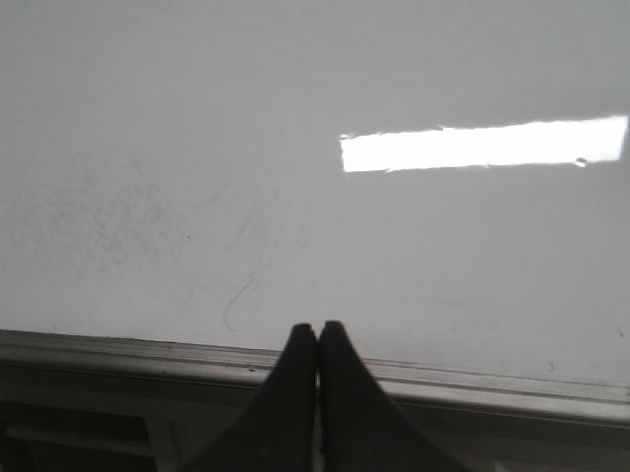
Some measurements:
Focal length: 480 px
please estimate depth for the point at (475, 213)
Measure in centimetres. about 28.1 centimetres
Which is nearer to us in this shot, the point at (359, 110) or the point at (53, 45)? the point at (359, 110)
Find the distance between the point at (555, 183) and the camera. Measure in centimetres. about 27.6 centimetres
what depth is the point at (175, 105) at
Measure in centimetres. about 36.0 centimetres
